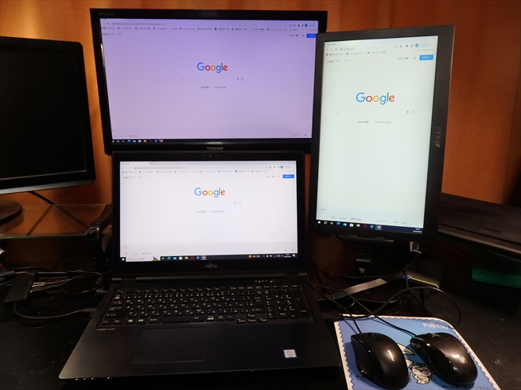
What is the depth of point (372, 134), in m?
0.68
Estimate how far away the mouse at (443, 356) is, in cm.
56.3
